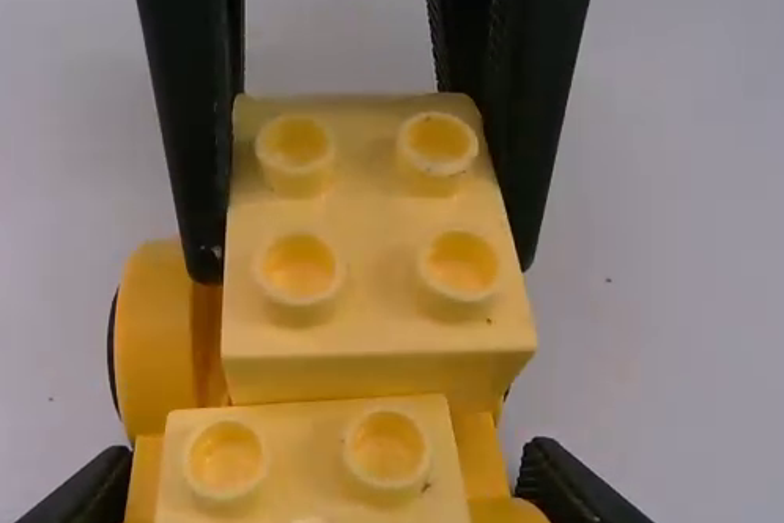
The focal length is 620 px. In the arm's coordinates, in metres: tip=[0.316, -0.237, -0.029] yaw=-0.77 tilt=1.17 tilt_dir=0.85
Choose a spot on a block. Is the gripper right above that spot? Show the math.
Block: pixel (307, 514)
Where the gripper would land: (329, 479)
Gap right in the image ≈ 0.001 m
Gap up in the image ≈ -0.016 m
Image right, in the arm's axes = (cos(yaw), sin(yaw)) = (cos(-0.77), sin(-0.77)) = (0.718, -0.696)
Image up, in the arm's axes = (-sin(yaw), cos(yaw)) = (0.696, 0.718)
Move = gap right × image right + gap up × image up = 0.001 × (0.718, -0.696) + (-0.016) × (0.696, 0.718) = (-0.010, -0.012) m
Goal = tip + move = (0.316, -0.237) + (-0.010, -0.012) = (0.306, -0.249) m
Length of the move = √((-0.010)² + (-0.012)²) = 0.016 m
Lined up (within 0.02 m)? 0.016 < 0.02, so yes
